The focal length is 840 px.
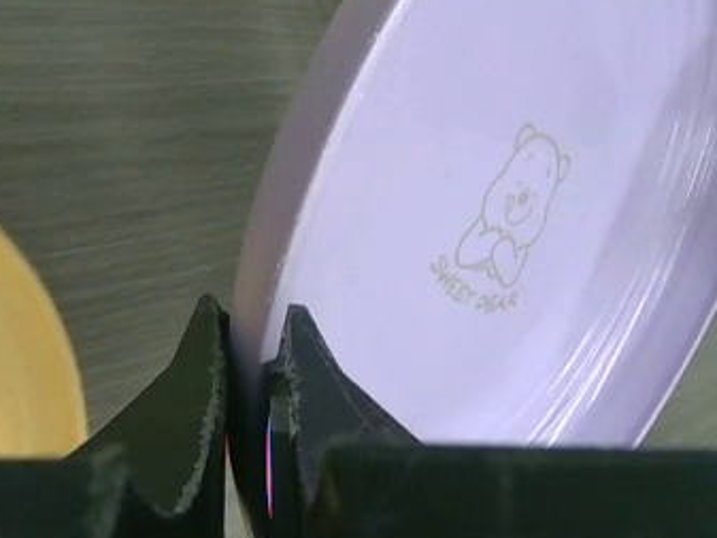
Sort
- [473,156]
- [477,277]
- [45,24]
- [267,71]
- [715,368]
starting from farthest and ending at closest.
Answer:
[715,368] > [267,71] > [45,24] > [477,277] > [473,156]

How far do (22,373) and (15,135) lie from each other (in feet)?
0.31

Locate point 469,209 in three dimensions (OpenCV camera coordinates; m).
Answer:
(0.024, -0.013, 0.186)

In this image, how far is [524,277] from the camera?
0.708 feet

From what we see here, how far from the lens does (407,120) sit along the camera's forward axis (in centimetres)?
15.6

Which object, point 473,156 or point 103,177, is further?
point 103,177

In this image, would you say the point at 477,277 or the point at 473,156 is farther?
the point at 477,277

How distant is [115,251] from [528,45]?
202 millimetres

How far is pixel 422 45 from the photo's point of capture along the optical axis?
150 mm

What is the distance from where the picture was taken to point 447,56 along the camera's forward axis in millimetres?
157

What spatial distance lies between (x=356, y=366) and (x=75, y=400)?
13.4cm

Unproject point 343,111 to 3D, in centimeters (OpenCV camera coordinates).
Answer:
(-0.2, -2.1, 10.9)

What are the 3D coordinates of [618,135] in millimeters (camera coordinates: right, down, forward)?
(66, -35, 219)

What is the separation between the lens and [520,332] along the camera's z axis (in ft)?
0.74

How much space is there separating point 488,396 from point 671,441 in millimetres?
395

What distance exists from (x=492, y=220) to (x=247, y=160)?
0.665ft

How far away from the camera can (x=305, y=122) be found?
114mm

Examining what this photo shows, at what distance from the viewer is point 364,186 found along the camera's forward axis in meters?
0.15

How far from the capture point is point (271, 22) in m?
0.40

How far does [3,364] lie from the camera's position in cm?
26.9

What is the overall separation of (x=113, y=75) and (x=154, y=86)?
0.76 inches

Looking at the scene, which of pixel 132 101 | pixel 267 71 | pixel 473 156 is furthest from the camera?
pixel 267 71

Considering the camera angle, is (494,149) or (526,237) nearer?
(494,149)
